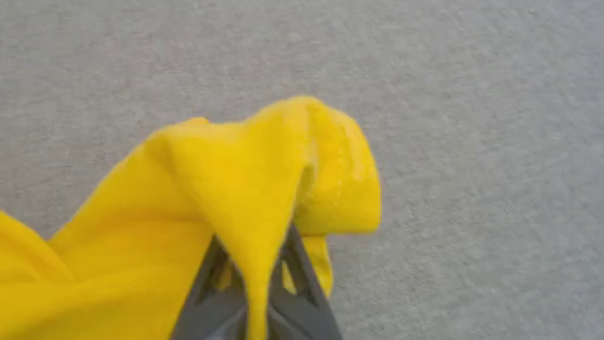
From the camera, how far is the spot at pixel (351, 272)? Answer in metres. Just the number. 0.161
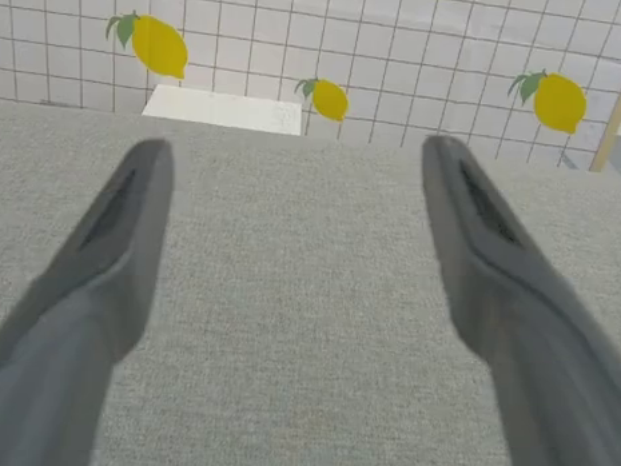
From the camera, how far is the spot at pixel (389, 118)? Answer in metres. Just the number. 0.986
